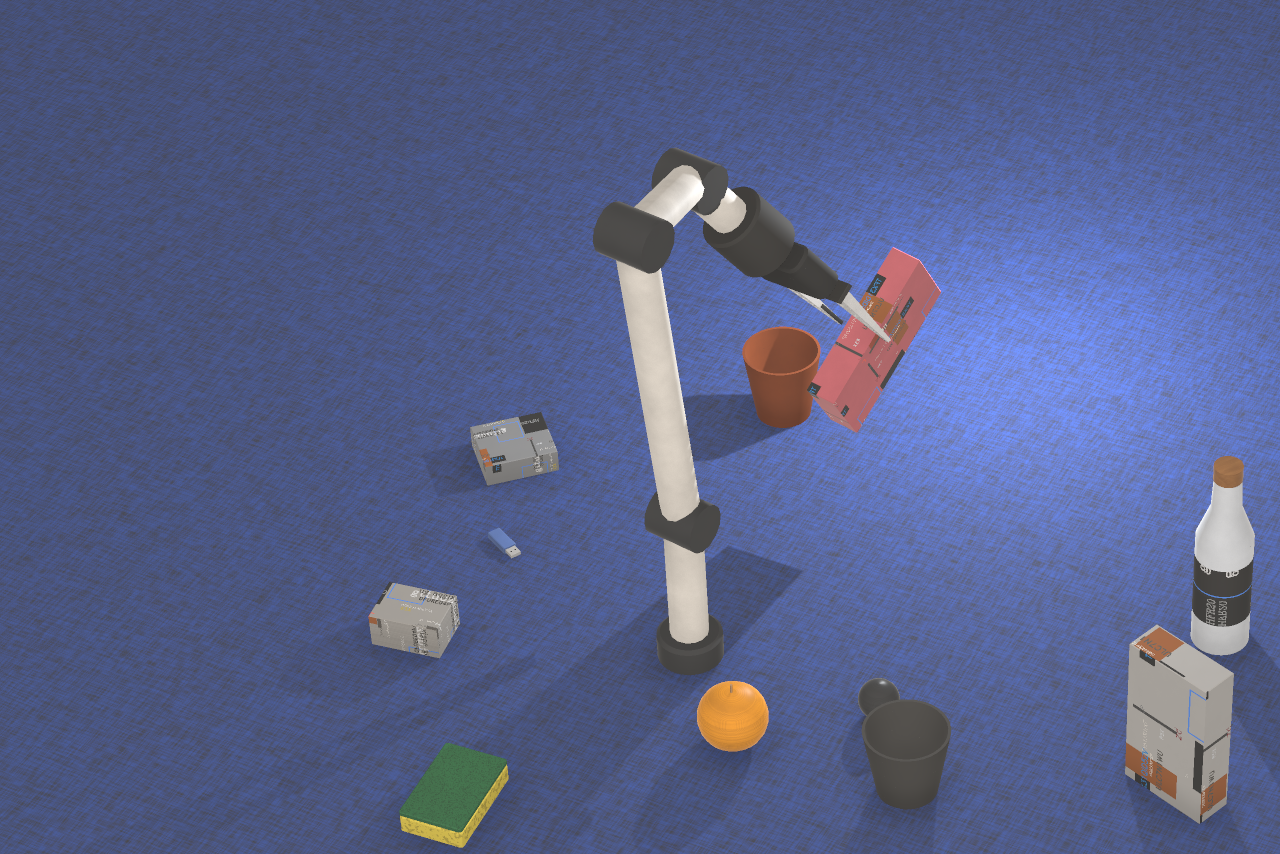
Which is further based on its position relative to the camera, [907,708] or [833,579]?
[833,579]

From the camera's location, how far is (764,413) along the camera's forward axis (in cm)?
436.2

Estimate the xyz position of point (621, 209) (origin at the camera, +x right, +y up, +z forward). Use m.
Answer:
(-0.017, 0.205, 3.690)

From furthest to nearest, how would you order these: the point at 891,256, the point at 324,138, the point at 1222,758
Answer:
the point at 324,138
the point at 891,256
the point at 1222,758

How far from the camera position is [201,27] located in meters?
5.060

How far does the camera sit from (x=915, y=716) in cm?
391.0

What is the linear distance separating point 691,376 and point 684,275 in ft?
0.624

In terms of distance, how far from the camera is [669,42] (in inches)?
195.85

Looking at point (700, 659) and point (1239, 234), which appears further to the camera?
point (1239, 234)

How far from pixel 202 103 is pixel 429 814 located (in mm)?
1349

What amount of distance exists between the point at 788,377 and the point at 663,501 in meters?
0.421

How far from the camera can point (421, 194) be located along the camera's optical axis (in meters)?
4.749

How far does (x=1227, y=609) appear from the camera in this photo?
4005mm

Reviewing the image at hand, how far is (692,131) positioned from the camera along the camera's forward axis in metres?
4.821

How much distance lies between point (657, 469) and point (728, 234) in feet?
0.846

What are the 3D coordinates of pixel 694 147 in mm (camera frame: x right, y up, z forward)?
(67, 342, 4794)

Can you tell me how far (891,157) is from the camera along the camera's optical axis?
15.602ft
